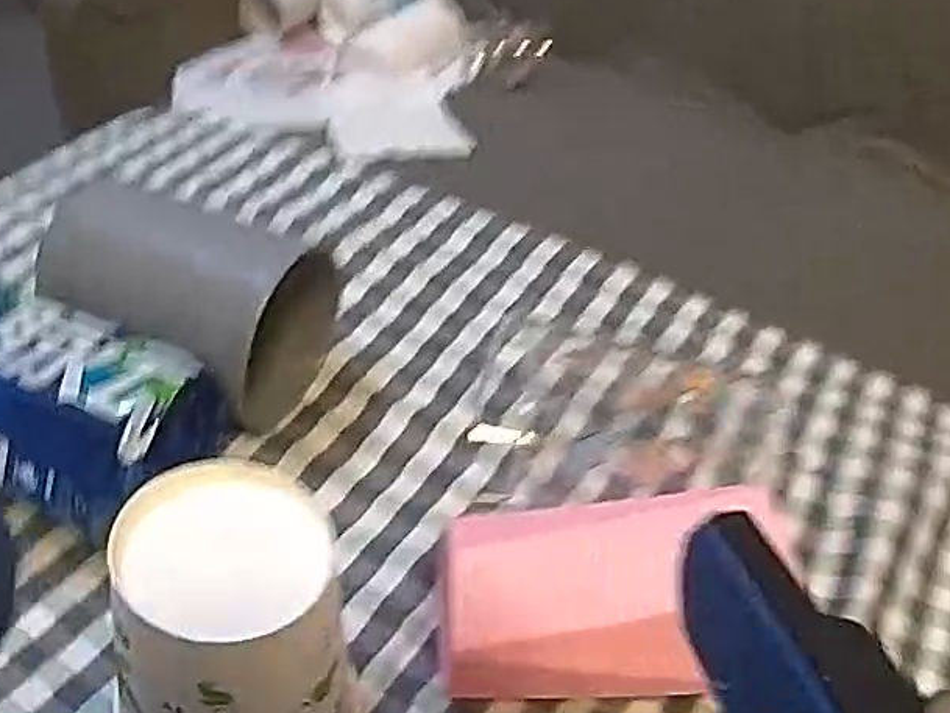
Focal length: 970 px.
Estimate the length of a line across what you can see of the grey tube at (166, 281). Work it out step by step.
Real size ≈ 11.8 cm
Opposite edges: (50, 220), (321, 362)
Size in the image = sqrt((321 - 50)^2 + (362 - 220)^2) = 306 px
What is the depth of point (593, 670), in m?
0.239
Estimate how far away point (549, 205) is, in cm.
86.8
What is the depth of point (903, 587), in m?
0.293
